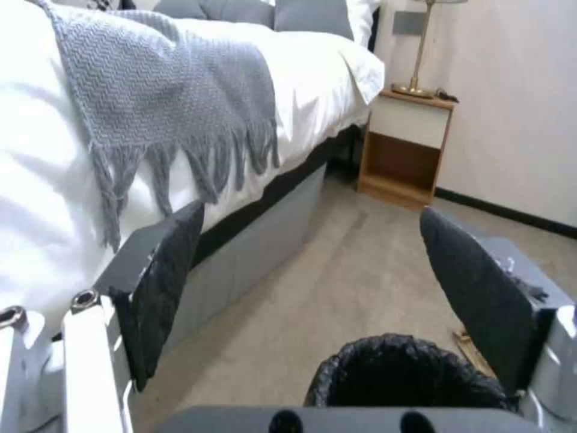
### If you measured straight from the point at 371,89 to the point at 428,164 with a ruler, what would you get? (in meters)
Roughly 0.60 m.

### How far apart, point to point, are the point at 193,102 and the point at 216,392? (in meters)
Roughly 0.49 m.

### In this picture, how far from the camera is the point at 470,189? (in meters)
Roughly 1.74 m.

### Distance to the point at 332,88 exceeds distance to the point at 216,392 by how much? (in meters)
Roughly 0.35 m.

### What depth does the camera see the point at 428,164 at? (in meters)
Roughly 1.67 m.

### Looking at this photo, what's the depth of the point at 553,148? (in meters)
Roughly 1.52 m.

